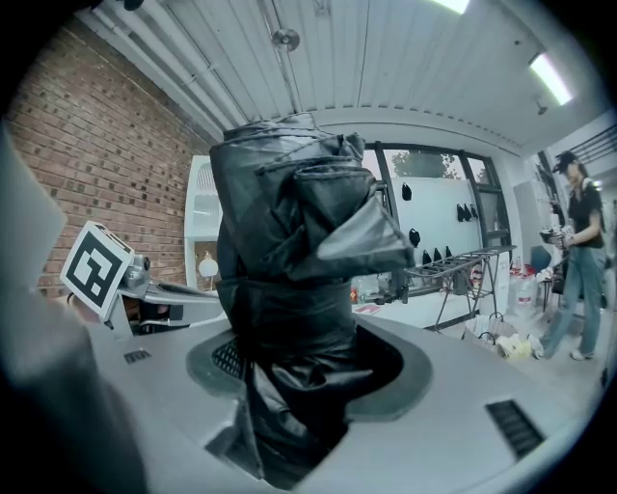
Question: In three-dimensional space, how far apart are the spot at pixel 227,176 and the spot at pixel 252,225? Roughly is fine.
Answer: Close to 3 cm.

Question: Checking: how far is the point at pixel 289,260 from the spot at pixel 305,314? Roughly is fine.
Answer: Roughly 3 cm.

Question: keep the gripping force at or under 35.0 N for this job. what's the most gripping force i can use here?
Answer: you can use up to 35.0 N.

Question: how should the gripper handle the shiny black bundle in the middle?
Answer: grip it gently but firmly around the middle so the loose folds don't slip or snag.

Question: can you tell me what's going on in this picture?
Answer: it's a fisheye view of a room with a brick wall and a corrugated ceiling, with a bundle of shiny black material up close and a person in a cap standing off to the right.

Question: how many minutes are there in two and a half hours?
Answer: 150 minutes

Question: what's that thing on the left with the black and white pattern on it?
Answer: a square marker tag

